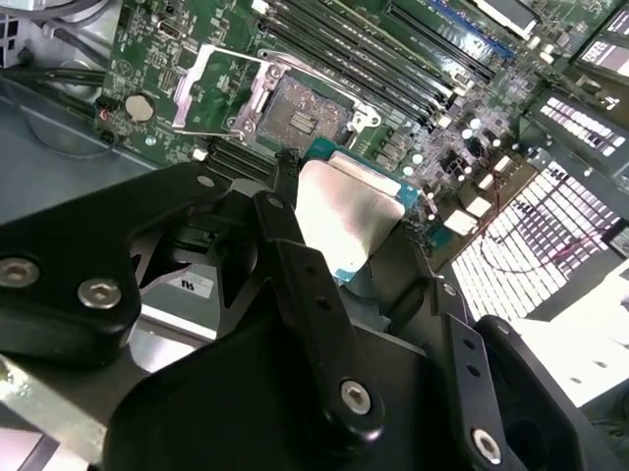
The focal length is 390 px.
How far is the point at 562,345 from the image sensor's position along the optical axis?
48.3 centimetres

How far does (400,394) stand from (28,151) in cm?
29.2

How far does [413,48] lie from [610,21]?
0.129m

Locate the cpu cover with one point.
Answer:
(189,88)

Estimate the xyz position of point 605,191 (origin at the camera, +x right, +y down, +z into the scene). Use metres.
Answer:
(0.171, -0.024, 0.225)

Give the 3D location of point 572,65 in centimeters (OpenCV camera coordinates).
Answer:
(17.3, -11.2, 25.6)

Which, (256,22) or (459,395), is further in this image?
(256,22)

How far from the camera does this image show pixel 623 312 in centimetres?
44.1

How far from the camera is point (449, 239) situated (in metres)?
0.344

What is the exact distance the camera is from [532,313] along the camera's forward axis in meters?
0.231

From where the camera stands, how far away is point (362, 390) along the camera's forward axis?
6.3 centimetres

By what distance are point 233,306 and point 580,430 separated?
8.3 centimetres

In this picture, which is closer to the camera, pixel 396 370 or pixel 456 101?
pixel 396 370

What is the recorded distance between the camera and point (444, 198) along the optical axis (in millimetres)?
334

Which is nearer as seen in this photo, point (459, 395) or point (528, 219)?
point (459, 395)

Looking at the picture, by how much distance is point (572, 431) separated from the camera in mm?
81

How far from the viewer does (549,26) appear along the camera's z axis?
25.8 cm

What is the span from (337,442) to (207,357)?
0.080 feet
